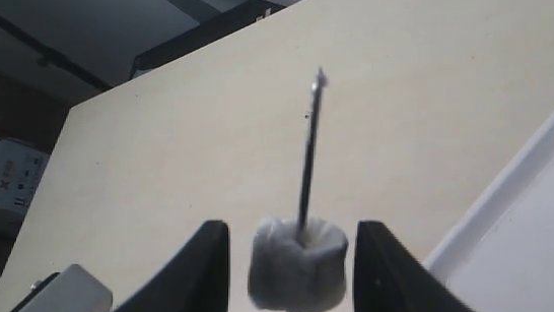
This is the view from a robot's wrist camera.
Q: Which way should the end effector shift to line up with the white tray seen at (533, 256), left or right? Return JSON.
A: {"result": "right"}
Q: Distance of the white tray from the lens? Give it in metres. Return JSON.
A: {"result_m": 0.315}
